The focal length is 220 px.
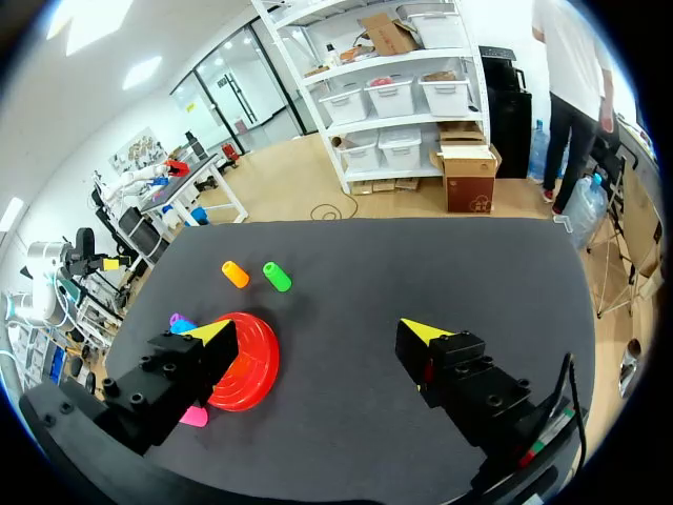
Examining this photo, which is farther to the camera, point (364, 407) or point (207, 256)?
point (207, 256)

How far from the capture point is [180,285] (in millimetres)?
524

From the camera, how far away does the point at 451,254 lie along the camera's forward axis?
0.307 meters

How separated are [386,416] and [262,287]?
30.9 cm

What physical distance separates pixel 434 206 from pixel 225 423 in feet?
5.139

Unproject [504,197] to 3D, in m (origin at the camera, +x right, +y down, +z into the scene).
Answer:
(1.300, -0.350, 1.190)

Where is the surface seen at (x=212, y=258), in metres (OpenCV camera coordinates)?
(-0.300, 0.034, 0.548)

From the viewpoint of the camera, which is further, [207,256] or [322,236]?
[207,256]

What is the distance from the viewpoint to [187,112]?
3.882m

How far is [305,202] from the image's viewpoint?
2.004 metres

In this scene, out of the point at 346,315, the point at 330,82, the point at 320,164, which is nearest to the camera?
the point at 346,315

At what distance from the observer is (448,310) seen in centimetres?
25.4

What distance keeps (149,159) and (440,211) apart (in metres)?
4.994

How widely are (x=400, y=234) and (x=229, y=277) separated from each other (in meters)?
0.330

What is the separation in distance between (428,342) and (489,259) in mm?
287

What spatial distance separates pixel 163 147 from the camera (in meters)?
3.612

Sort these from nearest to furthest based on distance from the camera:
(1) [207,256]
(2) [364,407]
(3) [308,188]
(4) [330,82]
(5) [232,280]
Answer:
(2) [364,407] < (5) [232,280] < (1) [207,256] < (4) [330,82] < (3) [308,188]

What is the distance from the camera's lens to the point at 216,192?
10.718 ft

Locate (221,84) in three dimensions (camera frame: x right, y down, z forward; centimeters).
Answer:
(-218.1, -342.1, 342.7)

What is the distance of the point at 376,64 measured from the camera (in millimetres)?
965

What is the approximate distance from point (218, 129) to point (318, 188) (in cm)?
384.9

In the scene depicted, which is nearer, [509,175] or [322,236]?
[322,236]

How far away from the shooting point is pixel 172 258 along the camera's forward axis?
2.139ft
